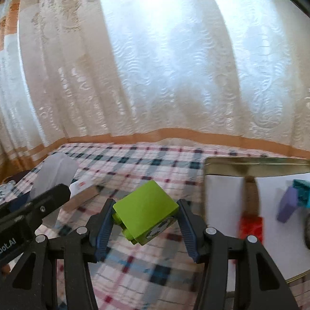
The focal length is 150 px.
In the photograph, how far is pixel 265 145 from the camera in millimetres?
291

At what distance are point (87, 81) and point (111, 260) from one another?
1.433 feet

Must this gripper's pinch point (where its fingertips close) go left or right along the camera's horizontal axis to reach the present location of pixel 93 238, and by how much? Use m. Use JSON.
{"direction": "left", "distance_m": 0.026}

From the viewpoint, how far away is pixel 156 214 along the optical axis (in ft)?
0.310

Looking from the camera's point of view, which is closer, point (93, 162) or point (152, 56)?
point (152, 56)

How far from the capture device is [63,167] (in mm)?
125

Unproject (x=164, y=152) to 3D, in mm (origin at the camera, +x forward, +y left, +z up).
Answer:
(362, -23, 8)

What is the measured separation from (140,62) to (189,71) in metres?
0.112

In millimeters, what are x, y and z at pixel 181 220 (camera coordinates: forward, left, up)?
(93, -19, -45)

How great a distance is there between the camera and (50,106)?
1.423ft

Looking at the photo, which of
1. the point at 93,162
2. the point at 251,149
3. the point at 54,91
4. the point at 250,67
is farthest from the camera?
the point at 54,91

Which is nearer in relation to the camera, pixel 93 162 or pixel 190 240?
pixel 190 240

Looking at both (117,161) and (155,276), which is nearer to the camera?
(155,276)

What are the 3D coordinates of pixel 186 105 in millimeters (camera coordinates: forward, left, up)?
(334, -77, 120)

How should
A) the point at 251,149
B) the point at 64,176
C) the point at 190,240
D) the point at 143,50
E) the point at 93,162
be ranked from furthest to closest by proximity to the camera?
the point at 93,162, the point at 251,149, the point at 143,50, the point at 64,176, the point at 190,240

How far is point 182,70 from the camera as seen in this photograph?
11.45 inches

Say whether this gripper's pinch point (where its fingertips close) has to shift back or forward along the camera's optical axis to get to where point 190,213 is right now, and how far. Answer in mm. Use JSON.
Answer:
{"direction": "back", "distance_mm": 35}

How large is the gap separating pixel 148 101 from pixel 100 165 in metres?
0.198

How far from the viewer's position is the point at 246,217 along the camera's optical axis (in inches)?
5.68

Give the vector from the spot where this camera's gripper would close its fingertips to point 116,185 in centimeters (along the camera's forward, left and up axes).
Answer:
(14.9, 6.8, -1.5)

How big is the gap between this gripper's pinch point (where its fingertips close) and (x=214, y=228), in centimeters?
6.8

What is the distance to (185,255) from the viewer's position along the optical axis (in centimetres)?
14.5

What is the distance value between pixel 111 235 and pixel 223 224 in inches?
6.18

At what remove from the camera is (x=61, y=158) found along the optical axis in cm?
12.6

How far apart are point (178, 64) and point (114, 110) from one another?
0.206m

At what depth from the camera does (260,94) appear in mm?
236

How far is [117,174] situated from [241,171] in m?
0.248
